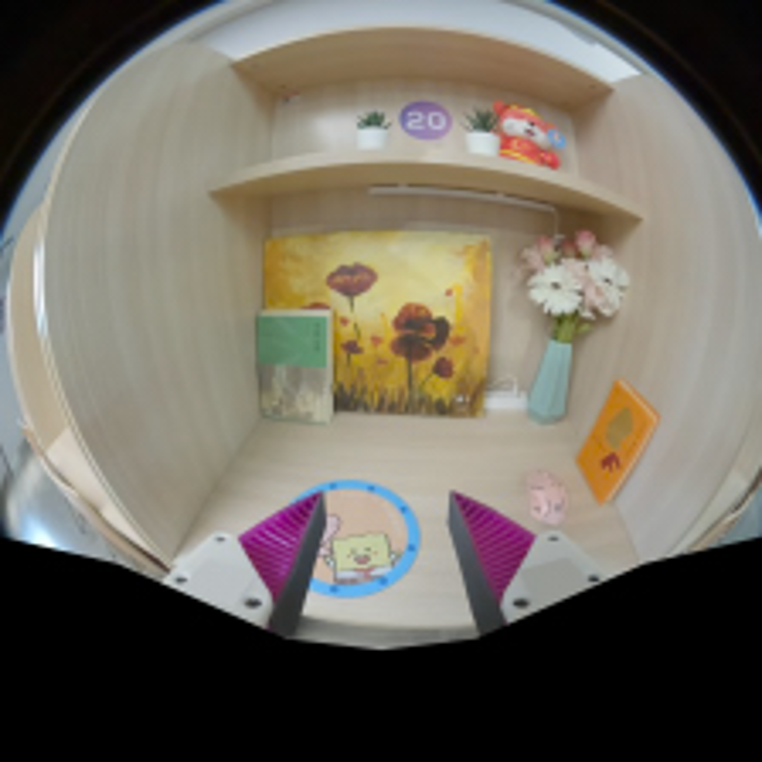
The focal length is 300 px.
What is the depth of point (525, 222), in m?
0.540
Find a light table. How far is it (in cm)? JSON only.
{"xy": [409, 607], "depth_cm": 28.7}
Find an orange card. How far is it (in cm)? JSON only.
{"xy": [617, 437], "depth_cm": 37.8}
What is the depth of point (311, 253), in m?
0.587
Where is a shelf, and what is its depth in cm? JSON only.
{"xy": [426, 178], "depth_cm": 43.4}
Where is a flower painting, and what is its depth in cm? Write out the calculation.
Location: (375, 324)
Edges: (377, 233), (377, 409)
Size in the image = 409 − 233 = 176 px
True size ≈ 38.2 cm
Distance from the camera = focal length × true size ÷ size in the image = 300 × 38.2 ÷ 176 = 65.1 cm
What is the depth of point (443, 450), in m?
0.560
